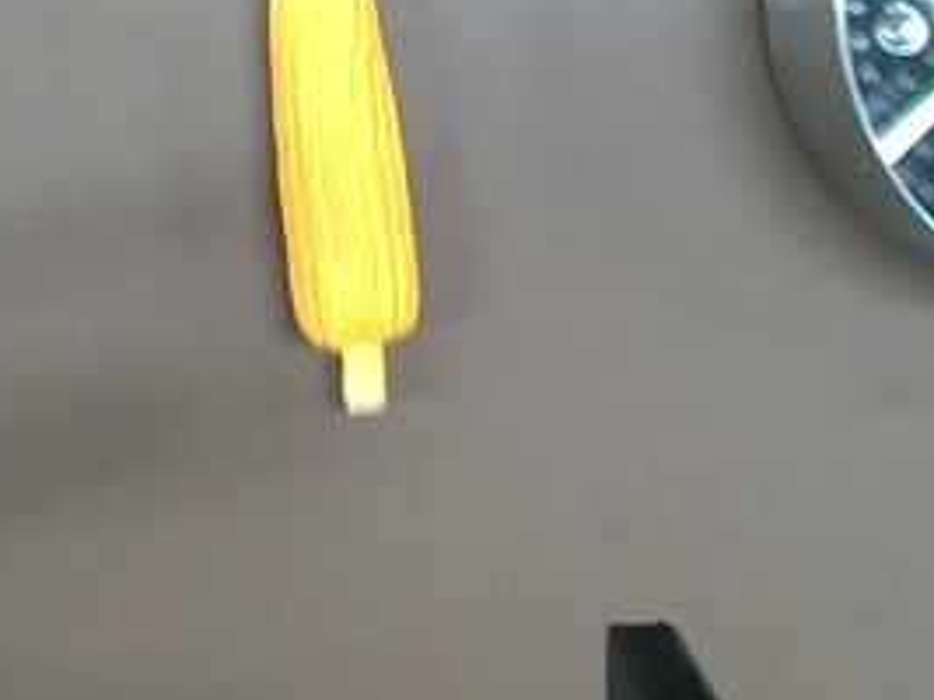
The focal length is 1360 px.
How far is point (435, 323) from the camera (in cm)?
56.3
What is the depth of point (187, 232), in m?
0.56
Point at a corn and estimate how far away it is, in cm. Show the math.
Position in the image: (344, 187)
Opposite edges: (277, 155), (402, 140)
Size in pixels = sqrt((402 - 277)^2 + (155 - 140)^2) = 126 px
True size ≈ 4.9 cm
Depth = focal length * true size / size in pixels = 1360 * 4.9 / 126 = 52.9 cm
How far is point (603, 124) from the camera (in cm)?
55.4
